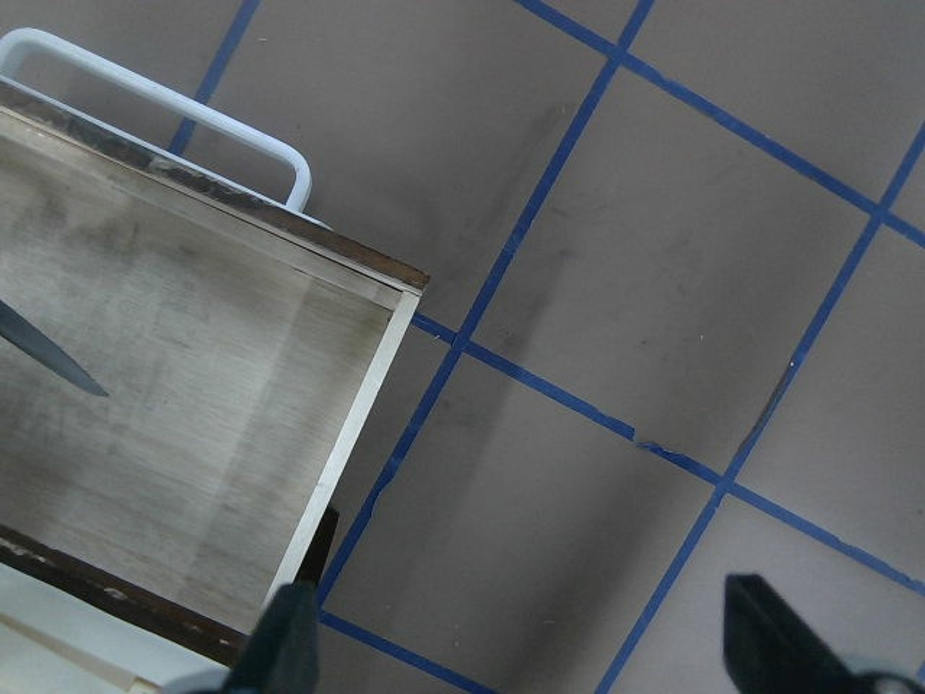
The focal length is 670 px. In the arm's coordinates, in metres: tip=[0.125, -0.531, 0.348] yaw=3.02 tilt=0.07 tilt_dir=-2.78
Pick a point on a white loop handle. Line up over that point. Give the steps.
White loop handle: at (23, 42)
Spot straight below the gripper: (455, 395)
Error right in the picture ≈ -0.219 m
Error up in the picture ≈ 0.204 m
Picture right, in the arm's axes = (cos(yaw), sin(yaw)) = (cos(3.02), sin(3.02)) = (-0.993, 0.121)
Picture up, in the arm's axes = (-sin(yaw), cos(yaw)) = (-0.121, -0.993)
Move = error right · picture right + error up · picture up = -0.219 · (-0.993, 0.121) + 0.204 · (-0.121, -0.993) = (0.193, -0.229) m
Goal = tip + move = (0.125, -0.531) + (0.193, -0.229) = (0.318, -0.760) m
Distance to move = √(0.193² + (-0.229)²) = 0.299 m
Lined up before the move (within 0.02 m)? 0.299 ≥ 0.02, so no
